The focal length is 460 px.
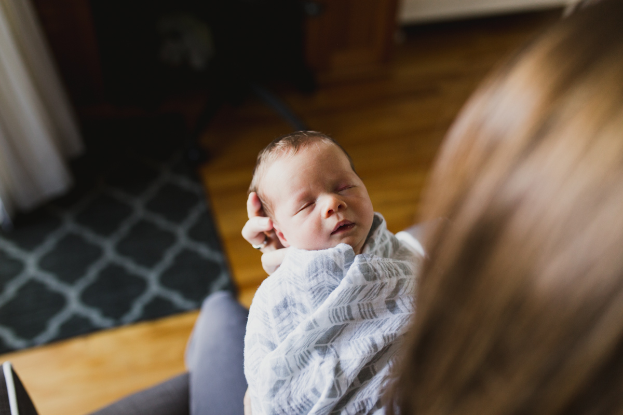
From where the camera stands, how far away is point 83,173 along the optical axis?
1.86 metres

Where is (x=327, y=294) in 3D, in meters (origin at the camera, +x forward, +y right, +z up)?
(0.52, 0.02, -0.10)

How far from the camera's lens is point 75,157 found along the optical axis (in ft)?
6.22

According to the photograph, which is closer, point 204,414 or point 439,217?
point 439,217

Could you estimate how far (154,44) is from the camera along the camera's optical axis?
2.10 m

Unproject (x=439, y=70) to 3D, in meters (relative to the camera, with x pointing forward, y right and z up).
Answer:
(2.42, 0.67, 0.71)

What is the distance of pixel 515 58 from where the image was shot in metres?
0.30

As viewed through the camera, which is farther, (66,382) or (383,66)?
(383,66)

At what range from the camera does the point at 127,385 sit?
1.32 metres

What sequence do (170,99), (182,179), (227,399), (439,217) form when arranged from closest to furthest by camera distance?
(439,217), (227,399), (182,179), (170,99)

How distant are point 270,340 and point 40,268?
1.35 m

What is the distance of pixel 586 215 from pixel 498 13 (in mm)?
2958

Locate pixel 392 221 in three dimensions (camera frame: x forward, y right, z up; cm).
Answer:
(144, 25, -4)

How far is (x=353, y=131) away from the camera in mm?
2018

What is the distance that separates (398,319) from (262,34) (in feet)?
6.26

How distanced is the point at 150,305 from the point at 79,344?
0.74ft

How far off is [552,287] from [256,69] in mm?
1996

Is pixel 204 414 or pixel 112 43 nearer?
pixel 204 414

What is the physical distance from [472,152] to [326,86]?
2.06m

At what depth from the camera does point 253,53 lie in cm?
203

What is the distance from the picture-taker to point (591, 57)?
25 centimetres

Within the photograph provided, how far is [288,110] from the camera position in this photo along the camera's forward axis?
187cm

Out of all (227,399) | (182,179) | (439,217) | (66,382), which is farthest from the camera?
(182,179)
